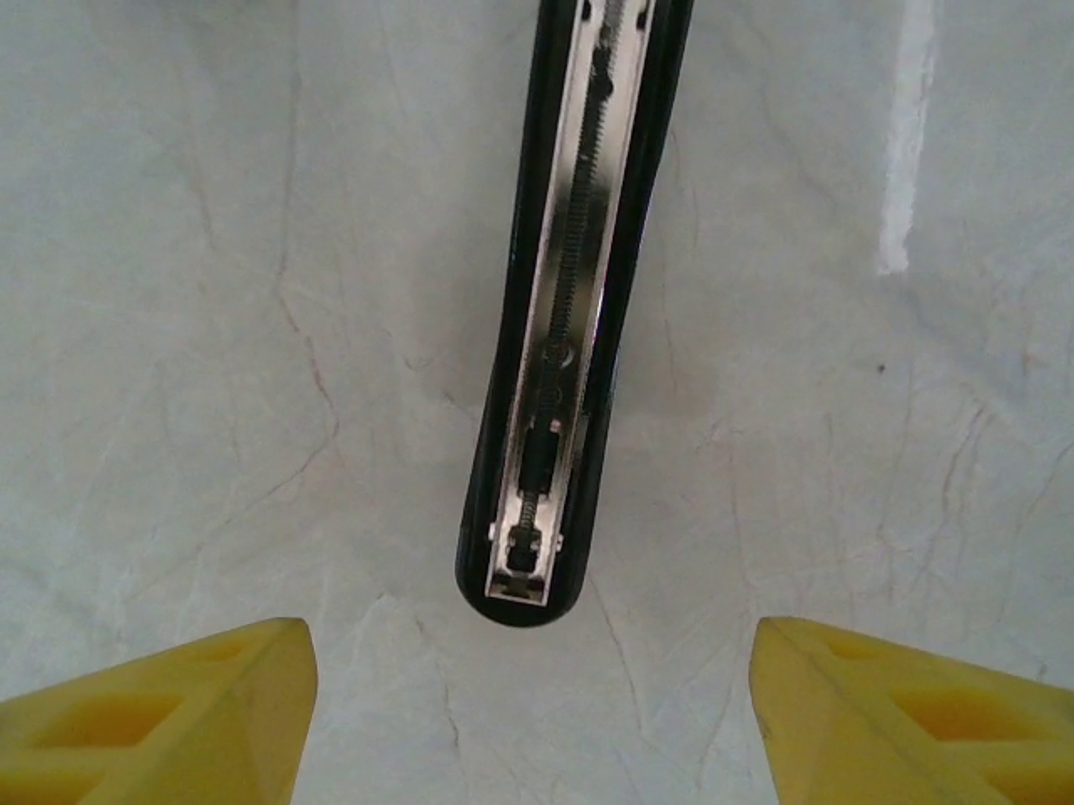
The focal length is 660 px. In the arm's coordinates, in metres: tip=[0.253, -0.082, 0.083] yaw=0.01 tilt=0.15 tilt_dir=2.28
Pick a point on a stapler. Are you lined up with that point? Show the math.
Stapler: pixel (563, 336)
Spot straight below the gripper: (551, 512)
Offset right in the picture ≈ 0.002 m
Offset up in the picture ≈ 0.036 m
Picture right, in the arm's axes = (cos(yaw), sin(yaw)) = (cos(0.01), sin(0.01)) = (1.000, 0.010)
Picture up, in the arm's axes = (-sin(yaw), cos(yaw)) = (-0.010, 1.000)
Move = offset right × picture right + offset up × picture up = 0.002 × (1.000, 0.010) + 0.036 × (-0.010, 1.000) = (0.002, 0.036) m
Target = tip + move = (0.253, -0.082) + (0.002, 0.036) = (0.255, -0.046) m
Length of the move = √(0.002² + 0.036²) = 0.036 m
Lined up (within 0.02 m)? 0.036 ≥ 0.02, so no
